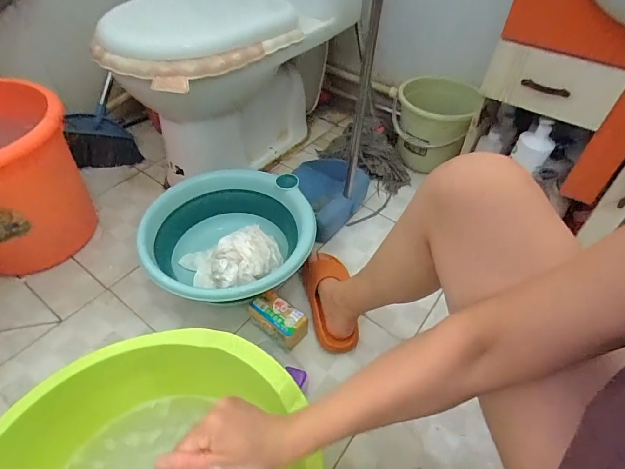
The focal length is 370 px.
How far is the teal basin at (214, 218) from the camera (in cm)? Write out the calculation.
Opposite edges: (136, 234), (316, 234)
Real span: about 40.5 cm
Apparent span = 316 - 136 = 180 px
Distance from the camera = focal length * real span / apparent span = 370 * 40.5 / 180 = 83.2 cm
